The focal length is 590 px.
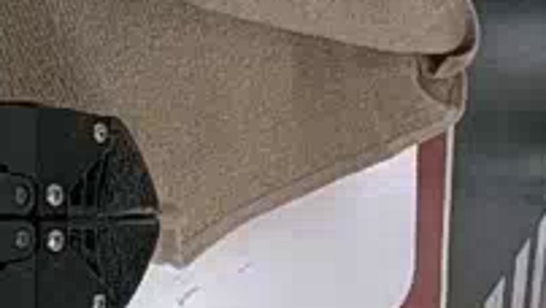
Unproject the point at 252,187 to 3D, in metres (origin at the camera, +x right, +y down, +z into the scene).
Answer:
(-0.009, 0.018, 0.307)

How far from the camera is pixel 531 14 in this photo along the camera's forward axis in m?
4.381

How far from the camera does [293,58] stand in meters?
0.311

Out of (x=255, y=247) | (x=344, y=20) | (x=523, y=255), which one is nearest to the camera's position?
(x=344, y=20)

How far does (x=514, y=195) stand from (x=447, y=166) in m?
1.773

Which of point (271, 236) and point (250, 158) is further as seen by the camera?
point (271, 236)

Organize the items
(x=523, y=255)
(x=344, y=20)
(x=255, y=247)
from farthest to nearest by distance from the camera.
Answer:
(x=523, y=255) → (x=255, y=247) → (x=344, y=20)

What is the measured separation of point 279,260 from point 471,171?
3.377 m

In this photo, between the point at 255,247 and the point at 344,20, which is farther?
the point at 255,247

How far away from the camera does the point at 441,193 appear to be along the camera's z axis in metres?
3.130

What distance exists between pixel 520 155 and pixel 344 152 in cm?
474.5

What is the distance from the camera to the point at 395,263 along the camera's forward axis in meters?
0.561

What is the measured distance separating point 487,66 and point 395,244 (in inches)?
131.92

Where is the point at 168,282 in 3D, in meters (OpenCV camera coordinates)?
(-0.055, 0.070, 0.322)

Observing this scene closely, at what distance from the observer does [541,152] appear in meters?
5.310

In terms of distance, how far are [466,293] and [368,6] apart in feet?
12.441

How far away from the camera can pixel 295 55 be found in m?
0.311

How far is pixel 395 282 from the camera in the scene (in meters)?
0.566

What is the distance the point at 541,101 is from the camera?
5062 millimetres

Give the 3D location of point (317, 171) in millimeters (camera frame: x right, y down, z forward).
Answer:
(25, 10, 317)

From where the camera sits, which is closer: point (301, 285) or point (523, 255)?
point (301, 285)

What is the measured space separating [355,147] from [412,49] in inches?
2.34

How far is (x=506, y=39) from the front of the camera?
3889mm
